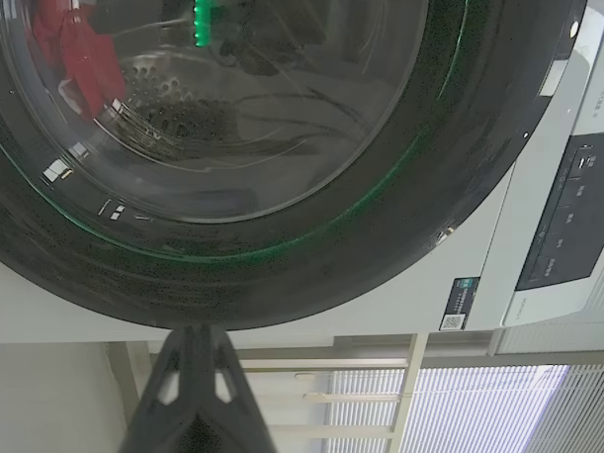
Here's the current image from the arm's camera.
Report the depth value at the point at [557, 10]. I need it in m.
It's 0.339 m away.
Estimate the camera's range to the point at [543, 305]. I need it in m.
The depth is 0.539 m.
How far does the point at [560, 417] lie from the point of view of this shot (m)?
It's about 2.104 m away.
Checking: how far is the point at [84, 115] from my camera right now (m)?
It's 0.429 m away.
